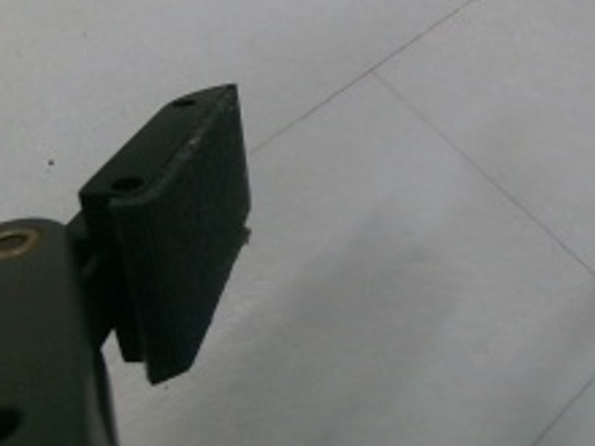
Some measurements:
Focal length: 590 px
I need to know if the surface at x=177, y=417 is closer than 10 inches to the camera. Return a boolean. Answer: True
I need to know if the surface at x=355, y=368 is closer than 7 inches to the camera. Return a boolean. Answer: True
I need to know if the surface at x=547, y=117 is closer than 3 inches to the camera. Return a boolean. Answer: False
